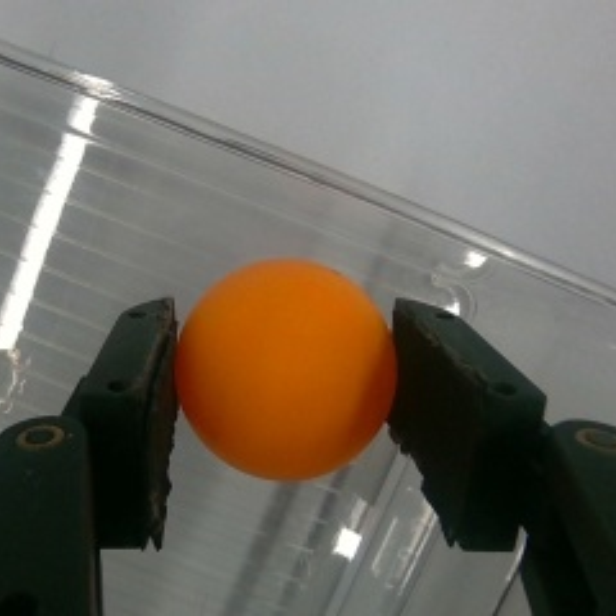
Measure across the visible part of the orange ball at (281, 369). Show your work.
True span ≈ 3.4 cm
Endpoints: (175, 369), (393, 369)
Apparent span = 393 − 175 = 218 px
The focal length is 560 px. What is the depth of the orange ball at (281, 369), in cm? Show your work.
Distance = focal length × true span / apparent span = 560 × 3.4 / 218 = 8.7 cm
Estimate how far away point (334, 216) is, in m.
0.164
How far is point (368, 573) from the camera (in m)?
0.177
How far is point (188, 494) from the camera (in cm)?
17.7
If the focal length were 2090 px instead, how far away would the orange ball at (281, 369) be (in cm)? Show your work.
Distance = focal length × true span / apparent span = 2090 × 3.4 / 218 = 32.6 cm
